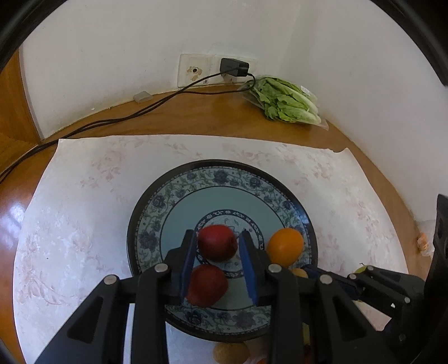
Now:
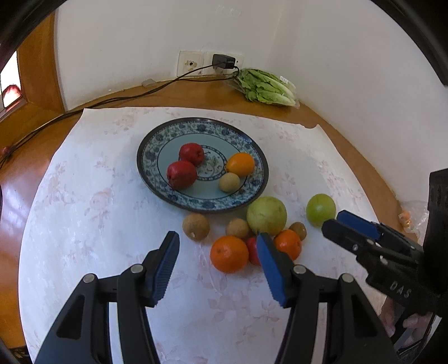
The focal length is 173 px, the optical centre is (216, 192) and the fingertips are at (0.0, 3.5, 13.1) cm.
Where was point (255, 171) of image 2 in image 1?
[301, 251]
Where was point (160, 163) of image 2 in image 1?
[163, 252]
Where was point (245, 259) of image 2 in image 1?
out of view
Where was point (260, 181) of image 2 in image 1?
[307, 265]
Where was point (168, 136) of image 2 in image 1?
[171, 197]
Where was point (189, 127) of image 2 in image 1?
[203, 177]
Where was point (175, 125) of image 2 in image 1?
[181, 176]
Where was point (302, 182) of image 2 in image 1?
[345, 243]
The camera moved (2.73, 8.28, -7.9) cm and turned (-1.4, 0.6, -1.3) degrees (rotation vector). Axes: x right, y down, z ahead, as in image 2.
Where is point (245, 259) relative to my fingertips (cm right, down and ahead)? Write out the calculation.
Same point in image 1: out of view, so can't triangulate
Depth ≈ 14.6 cm
Right of the camera ≈ 2.6 cm
Down from the camera ≈ 6.1 cm
Offset = (right, down, depth) − fingertips = (2.6, 6.1, 14.6) − (0.0, 3.5, 13.1) = (2.6, 2.6, 1.5) cm
Between the fingers? no
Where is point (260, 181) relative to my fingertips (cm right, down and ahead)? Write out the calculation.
Same point in image 1: (307, 265)
Lens distortion: too large to triangulate
Depth ≈ 21.7 cm
Right of the camera ≈ 5.7 cm
Down from the camera ≈ -1.3 cm
Offset = (right, down, depth) − fingertips = (5.7, -1.3, 21.7) − (0.0, 3.5, 13.1) = (5.7, -4.8, 8.6) cm
Between the fingers? no
